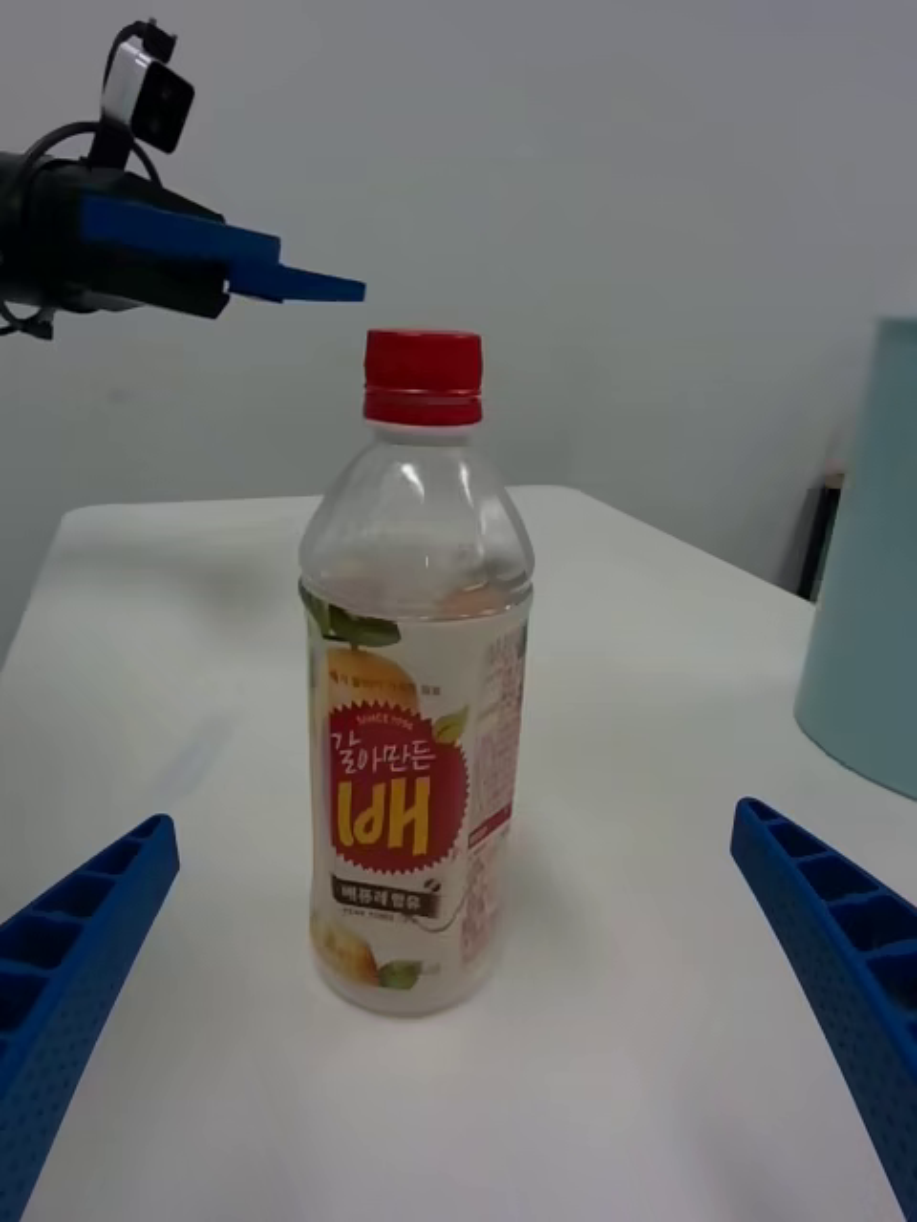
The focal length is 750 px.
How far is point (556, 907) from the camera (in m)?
0.290
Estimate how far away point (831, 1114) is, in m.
0.217
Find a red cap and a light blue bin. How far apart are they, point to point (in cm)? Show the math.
Red cap: pixel (415, 379), depth ≈ 18.4 cm
Light blue bin: pixel (858, 690), depth ≈ 38.1 cm
Offset across the image ≈ 23.7 cm
Depth offset = 38.1 - 18.4 = 19.7 cm
Total distance = √(offset across the image² + depth offset²) = √(23.7² + 19.7²) = 30.8 cm
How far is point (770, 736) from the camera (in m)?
0.420
